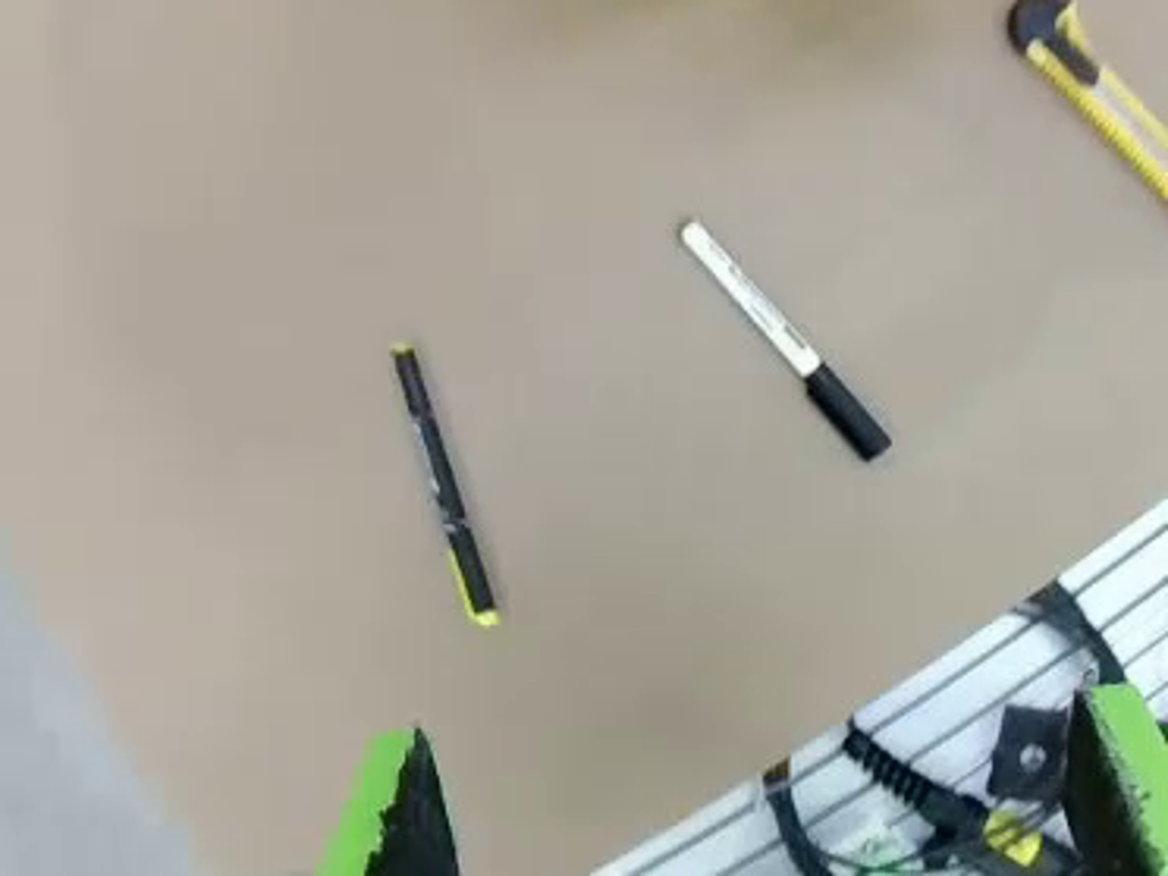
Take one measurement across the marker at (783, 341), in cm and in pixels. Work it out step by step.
True size: about 13.6 cm
Edge pixels: (683, 226), (881, 453)
Size in pixels = sqrt((881 - 683)^2 + (453 - 226)^2) = 301 px
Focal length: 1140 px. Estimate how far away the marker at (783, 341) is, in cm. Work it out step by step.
Distance from the camera = focal length * true size / size in pixels = 1140 * 13.6 / 301 = 51.5 cm
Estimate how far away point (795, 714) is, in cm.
51.7
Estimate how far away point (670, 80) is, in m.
0.514
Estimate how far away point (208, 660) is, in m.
0.508
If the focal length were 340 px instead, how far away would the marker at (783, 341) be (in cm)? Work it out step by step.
Distance from the camera = focal length * true size / size in pixels = 340 * 13.6 / 301 = 15.4 cm
